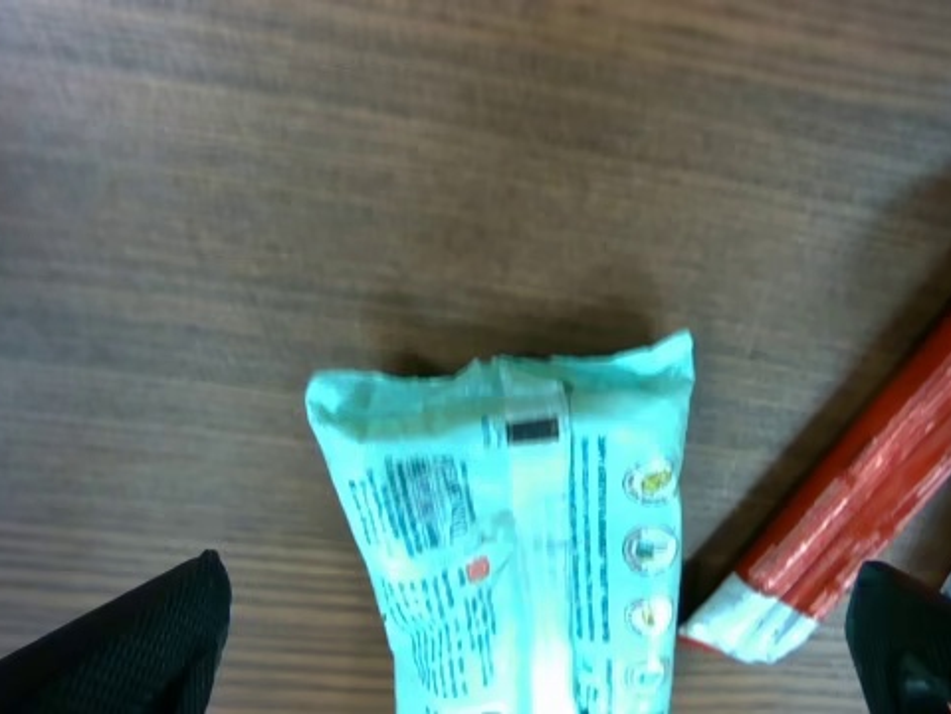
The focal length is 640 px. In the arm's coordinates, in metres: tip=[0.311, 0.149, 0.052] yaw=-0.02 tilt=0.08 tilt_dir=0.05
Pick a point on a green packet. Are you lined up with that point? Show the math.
Green packet: at (508, 463)
Going straight down, the gripper lands at: (524, 464)
Gap right in the picture ≈ -0.003 m
Gap up in the picture ≈ 0.000 m
Picture right, in the arm's axes = (cos(yaw), sin(yaw)) = (cos(-0.02), sin(-0.02)) = (1.000, -0.020)
Picture up, in the arm's axes = (-sin(yaw), cos(yaw)) = (0.020, 1.000)
Move = gap right · picture right + gap up · picture up = -0.003 · (1.000, -0.020) + 0.000 · (0.020, 1.000) = (-0.003, 0.000) m
New position = tip + move = (0.311, 0.149) + (-0.003, 0.000) = (0.308, 0.149) m
Distance to move = √((-0.003)² + 0.000²) = 0.003 m
Lined up (within 0.02 m)? 0.003 < 0.02, so yes
